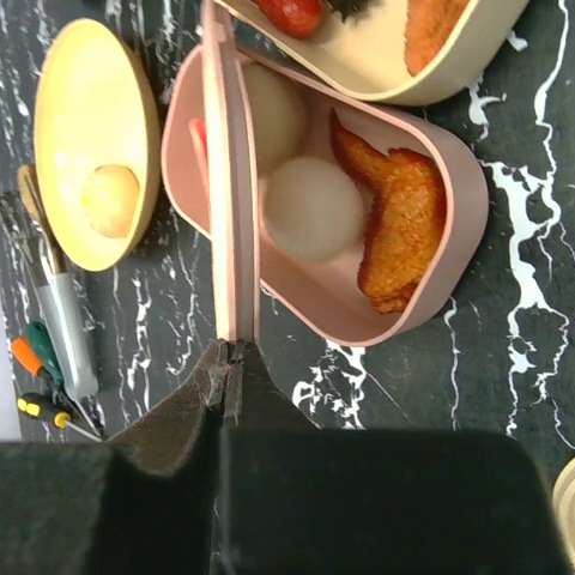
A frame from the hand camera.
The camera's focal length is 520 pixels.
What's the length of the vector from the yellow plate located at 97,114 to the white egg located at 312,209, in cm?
Around 28.8 cm, point to point.
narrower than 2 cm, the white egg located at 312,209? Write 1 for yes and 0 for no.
0
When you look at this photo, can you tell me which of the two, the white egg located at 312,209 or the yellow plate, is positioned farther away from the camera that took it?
the yellow plate
